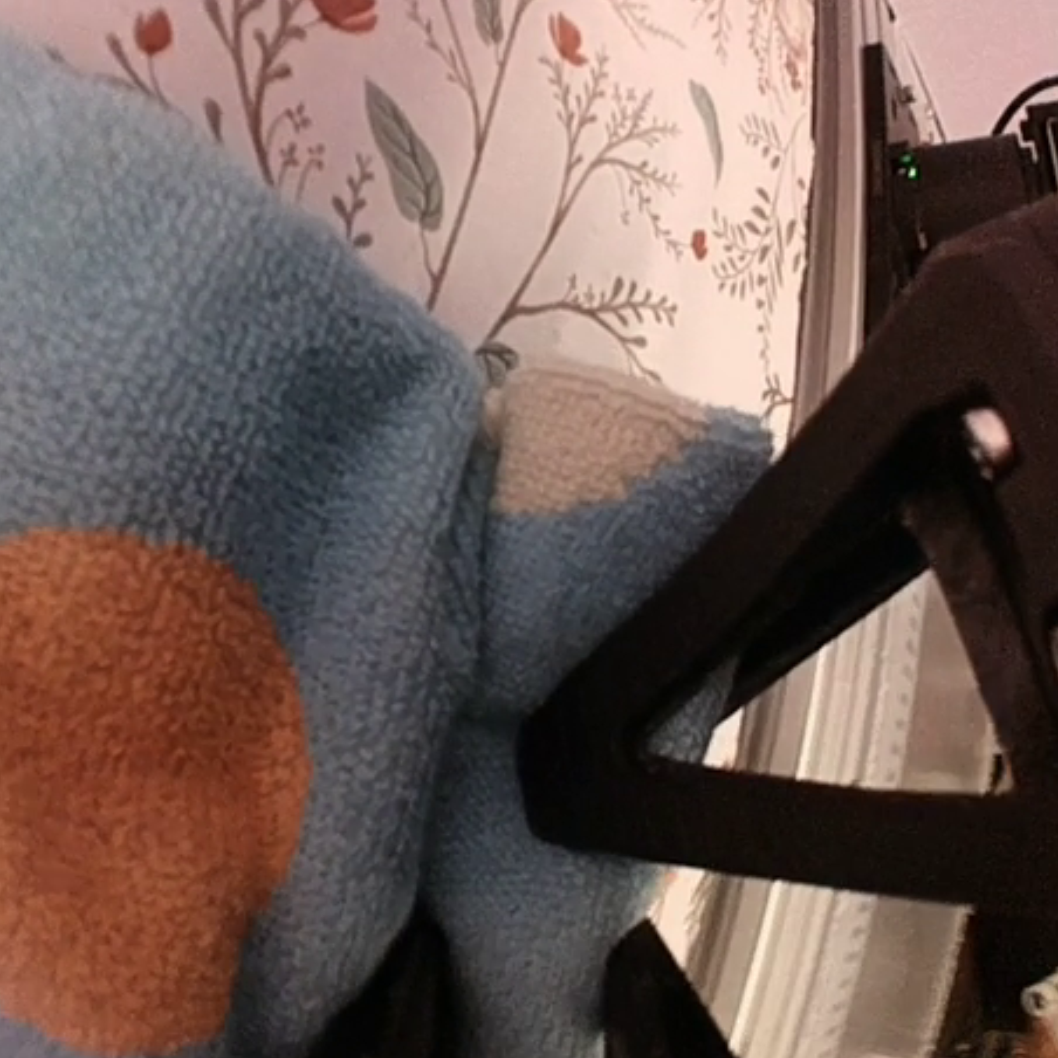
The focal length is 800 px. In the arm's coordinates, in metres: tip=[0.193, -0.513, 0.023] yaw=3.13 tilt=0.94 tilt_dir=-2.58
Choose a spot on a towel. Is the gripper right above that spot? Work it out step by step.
Towel: pixel (188, 584)
Spot straight below the gripper: (519, 946)
Error right in the image ≈ -0.040 m
Error up in the image ≈ 0.049 m
Image right, in the arm's axes = (cos(yaw), sin(yaw)) = (cos(3.13), sin(3.13)) = (-1.000, 0.012)
Image up, in the arm's axes = (-sin(yaw), cos(yaw)) = (-0.012, -1.000)
Move = error right × image right + error up × image up = -0.040 × (-1.000, 0.012) + 0.049 × (-0.012, -1.000) = (0.039, -0.049) m
New position = tip + move = (0.193, -0.513) + (0.039, -0.049) = (0.232, -0.562) m
Distance to move = √(0.039² + (-0.049)²) = 0.063 m
Lined up (within 0.02 m)? 0.063 ≥ 0.02, so no
